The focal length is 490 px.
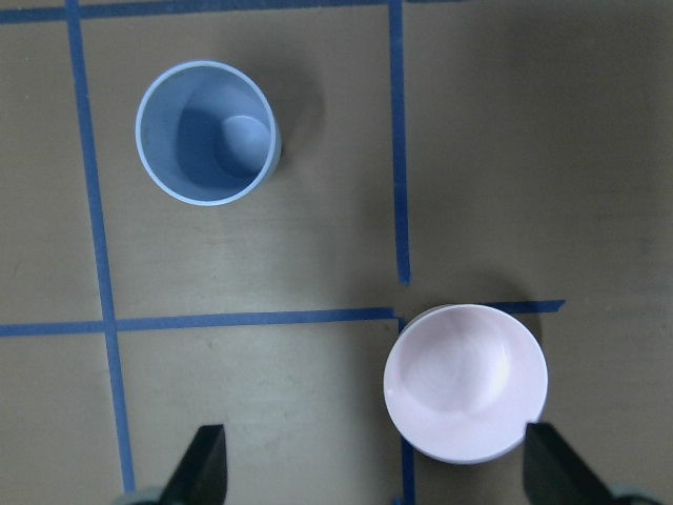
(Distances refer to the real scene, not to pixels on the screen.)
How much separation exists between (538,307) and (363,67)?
0.763 feet

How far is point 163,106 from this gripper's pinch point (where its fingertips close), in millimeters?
229

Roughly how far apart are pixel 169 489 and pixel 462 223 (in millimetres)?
310

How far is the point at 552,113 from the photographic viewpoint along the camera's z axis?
0.366m

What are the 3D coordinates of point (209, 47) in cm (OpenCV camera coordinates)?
(-9.8, -15.2, 36.1)

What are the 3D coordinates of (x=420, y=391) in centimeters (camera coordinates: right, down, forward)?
(6.4, 11.5, 39.7)

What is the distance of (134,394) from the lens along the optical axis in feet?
1.324

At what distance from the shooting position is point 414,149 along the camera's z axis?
1.219ft

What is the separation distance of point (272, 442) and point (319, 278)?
0.147 m

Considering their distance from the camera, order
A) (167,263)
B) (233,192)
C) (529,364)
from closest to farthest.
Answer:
1. (233,192)
2. (529,364)
3. (167,263)

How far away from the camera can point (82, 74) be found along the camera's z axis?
0.364 m

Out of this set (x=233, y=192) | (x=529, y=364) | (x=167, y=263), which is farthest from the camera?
(x=167, y=263)

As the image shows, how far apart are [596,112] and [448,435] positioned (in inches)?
10.69

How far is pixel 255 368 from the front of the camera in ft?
1.310

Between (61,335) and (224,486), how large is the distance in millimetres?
317

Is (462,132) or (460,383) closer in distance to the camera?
(462,132)

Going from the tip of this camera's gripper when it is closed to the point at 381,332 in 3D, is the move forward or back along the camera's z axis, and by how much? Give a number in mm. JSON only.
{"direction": "forward", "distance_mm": 233}

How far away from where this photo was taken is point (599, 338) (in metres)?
0.394

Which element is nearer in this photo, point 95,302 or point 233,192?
point 233,192

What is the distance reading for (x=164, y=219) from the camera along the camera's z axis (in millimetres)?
381

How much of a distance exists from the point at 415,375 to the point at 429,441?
0.051 meters

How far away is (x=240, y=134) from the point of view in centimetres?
37.0

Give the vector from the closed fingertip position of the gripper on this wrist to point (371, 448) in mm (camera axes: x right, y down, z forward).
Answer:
(14, 108, 250)

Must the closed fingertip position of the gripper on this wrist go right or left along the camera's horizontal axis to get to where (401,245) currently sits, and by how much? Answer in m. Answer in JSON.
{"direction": "right", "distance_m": 0.035}

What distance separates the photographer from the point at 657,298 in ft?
1.274

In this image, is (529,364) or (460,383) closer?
(529,364)

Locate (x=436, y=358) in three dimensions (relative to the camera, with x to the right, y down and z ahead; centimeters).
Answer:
(7.7, 8.6, 39.4)
